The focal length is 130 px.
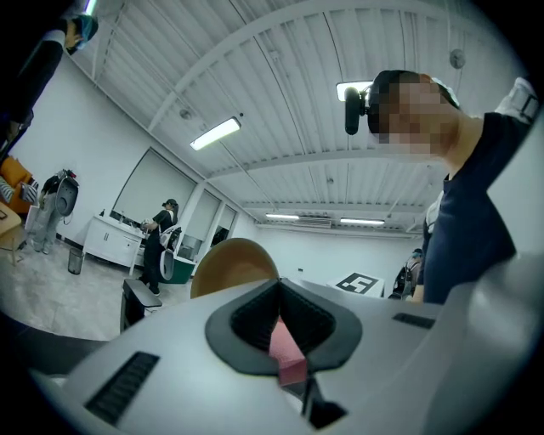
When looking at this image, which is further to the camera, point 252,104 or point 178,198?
point 178,198

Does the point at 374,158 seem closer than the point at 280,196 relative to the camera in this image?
Yes

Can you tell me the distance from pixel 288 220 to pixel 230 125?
3799mm

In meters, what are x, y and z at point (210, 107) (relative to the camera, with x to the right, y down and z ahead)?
(-0.993, -1.701, 1.516)

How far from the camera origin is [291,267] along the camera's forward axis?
455.7cm

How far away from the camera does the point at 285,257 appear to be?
4.791 metres

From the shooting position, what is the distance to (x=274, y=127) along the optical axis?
1.725 m

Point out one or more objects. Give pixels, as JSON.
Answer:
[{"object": "ribbed ceiling", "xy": [297, 69]}]

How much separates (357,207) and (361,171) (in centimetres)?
121.7

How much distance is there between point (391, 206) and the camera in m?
2.538

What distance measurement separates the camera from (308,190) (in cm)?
306.9

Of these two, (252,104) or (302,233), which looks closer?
(252,104)

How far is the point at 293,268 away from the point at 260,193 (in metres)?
2.949

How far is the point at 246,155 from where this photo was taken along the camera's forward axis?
96.60 inches

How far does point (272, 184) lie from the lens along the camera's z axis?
3193 mm

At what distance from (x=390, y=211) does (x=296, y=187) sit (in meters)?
2.453

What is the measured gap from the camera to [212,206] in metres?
3.884

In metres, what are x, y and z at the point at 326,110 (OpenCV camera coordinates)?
(0.675, -1.358, 1.303)
